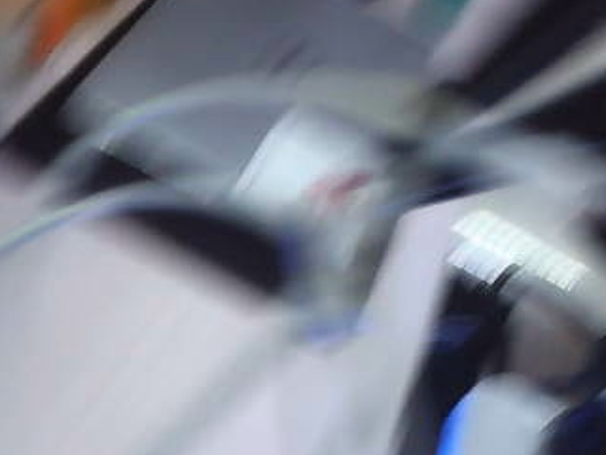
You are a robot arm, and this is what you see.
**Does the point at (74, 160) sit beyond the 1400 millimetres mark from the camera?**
No

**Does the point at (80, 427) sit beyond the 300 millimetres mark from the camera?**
Yes

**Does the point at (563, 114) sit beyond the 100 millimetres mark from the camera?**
Yes

